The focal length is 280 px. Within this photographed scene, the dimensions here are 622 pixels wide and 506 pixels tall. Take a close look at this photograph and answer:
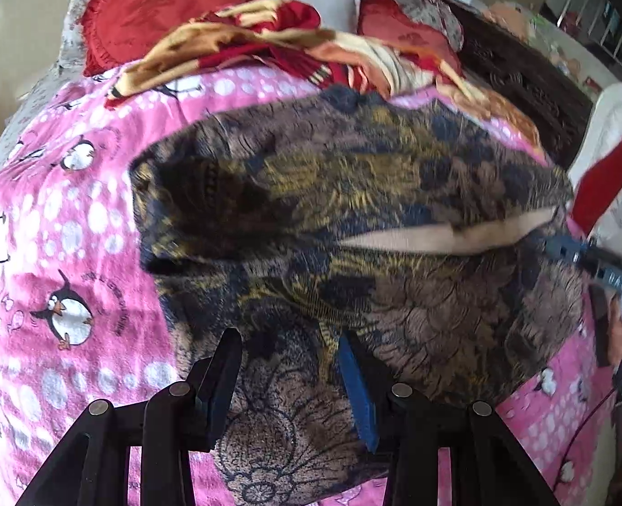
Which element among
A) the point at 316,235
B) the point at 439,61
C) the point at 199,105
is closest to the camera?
the point at 316,235

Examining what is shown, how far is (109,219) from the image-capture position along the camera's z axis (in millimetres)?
154

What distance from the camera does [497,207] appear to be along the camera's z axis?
0.727 feet

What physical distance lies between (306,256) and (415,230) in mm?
84

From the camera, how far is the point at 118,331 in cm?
13.3

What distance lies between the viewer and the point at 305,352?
14.9 cm

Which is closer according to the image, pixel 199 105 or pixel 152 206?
pixel 152 206

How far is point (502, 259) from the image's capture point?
0.211m

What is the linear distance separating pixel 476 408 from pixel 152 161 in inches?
7.62

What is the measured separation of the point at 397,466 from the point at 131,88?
0.986 ft

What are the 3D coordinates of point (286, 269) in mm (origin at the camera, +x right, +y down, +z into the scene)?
(-14, 9, 161)

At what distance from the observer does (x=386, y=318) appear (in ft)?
0.560

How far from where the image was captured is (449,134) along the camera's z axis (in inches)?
9.97

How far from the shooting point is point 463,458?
0.054m

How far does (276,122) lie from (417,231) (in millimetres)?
127

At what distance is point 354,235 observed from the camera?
0.178 metres

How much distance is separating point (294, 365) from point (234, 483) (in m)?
0.075

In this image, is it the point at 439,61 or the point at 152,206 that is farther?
the point at 439,61

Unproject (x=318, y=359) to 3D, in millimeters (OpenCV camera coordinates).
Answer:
(5, 59, 148)

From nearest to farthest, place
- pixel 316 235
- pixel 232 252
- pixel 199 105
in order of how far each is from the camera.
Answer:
pixel 232 252 → pixel 316 235 → pixel 199 105

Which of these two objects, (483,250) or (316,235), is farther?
(483,250)

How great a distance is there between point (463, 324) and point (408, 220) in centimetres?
9.0

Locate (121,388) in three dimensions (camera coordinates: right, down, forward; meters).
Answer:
(-0.108, 0.076, 0.119)
